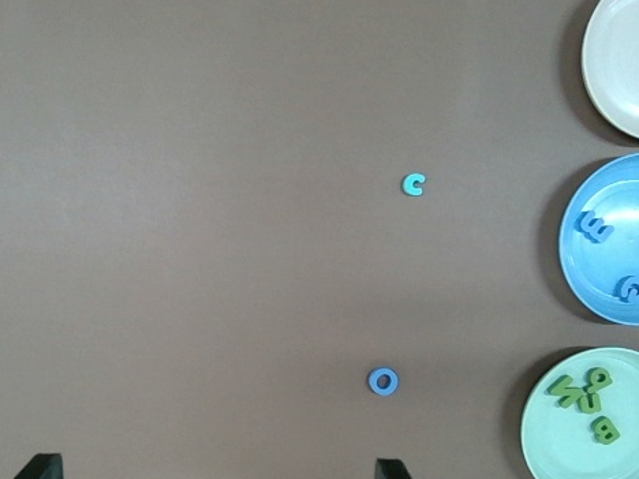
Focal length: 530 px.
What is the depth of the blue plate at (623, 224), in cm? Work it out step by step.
Physical span ≈ 19.0 cm
Edges: (621, 157), (621, 322)
Apparent span = 322 − 157 = 165 px
Distance = focal length × physical span ÷ apparent span = 530 × 19.0 ÷ 165 = 61.0 cm
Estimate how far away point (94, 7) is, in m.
0.59
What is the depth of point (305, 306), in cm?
62.8
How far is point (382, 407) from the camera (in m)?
0.64
